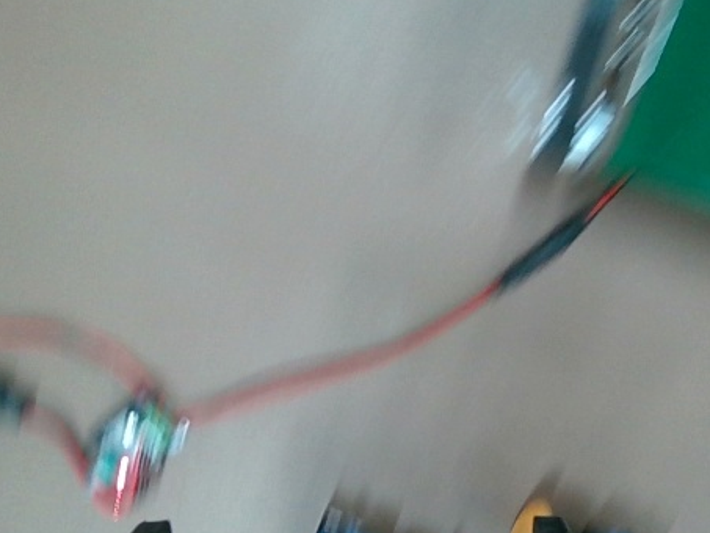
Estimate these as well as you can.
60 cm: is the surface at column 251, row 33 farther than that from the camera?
No.
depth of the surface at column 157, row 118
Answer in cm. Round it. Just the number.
32
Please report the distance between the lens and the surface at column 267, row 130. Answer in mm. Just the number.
311
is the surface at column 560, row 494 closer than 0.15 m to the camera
No.
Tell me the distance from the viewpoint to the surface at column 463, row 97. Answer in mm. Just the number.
297
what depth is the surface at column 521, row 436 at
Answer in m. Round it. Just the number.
0.32
